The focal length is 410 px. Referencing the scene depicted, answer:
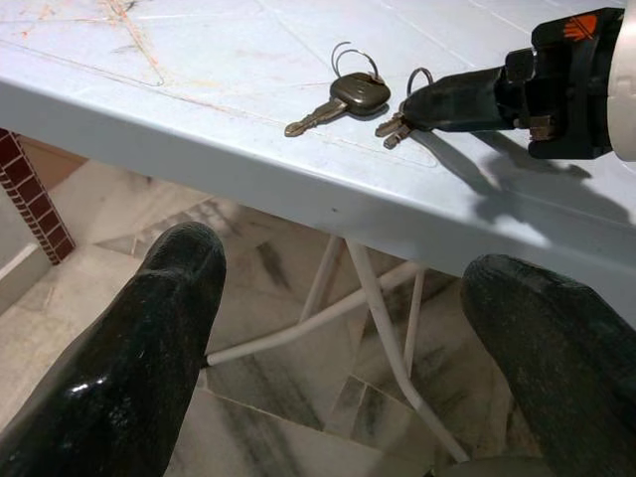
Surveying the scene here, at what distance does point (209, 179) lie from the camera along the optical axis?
23.3 cm

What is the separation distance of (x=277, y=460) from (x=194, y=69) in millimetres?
756

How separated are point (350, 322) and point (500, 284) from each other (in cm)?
89.3

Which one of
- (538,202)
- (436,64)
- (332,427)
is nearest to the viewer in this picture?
(538,202)

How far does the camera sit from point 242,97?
0.25 m

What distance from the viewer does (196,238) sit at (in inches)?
3.54

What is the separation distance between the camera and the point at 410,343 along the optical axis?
82.4cm

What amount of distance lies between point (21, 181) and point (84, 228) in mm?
245

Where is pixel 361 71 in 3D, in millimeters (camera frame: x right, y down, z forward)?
(31, -118, 291)

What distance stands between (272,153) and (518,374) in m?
0.17

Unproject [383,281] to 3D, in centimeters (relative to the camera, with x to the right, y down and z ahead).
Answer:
(9.4, 6.8, 59.0)

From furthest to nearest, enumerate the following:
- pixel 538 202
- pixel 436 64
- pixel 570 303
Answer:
pixel 436 64, pixel 538 202, pixel 570 303

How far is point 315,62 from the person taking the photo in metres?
0.29

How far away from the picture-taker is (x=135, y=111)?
232 mm

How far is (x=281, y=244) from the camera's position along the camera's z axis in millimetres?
1080

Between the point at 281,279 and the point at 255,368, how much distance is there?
225 millimetres

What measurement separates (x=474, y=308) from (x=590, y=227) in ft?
0.49

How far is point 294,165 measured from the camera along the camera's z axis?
21.5 cm

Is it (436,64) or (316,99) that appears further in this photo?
(436,64)

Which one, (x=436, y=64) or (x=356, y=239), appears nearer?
(x=356, y=239)

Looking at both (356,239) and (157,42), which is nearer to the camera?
(356,239)

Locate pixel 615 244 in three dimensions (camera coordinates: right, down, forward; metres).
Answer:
(0.146, 0.005, 0.197)

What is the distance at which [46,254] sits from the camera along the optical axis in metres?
0.94
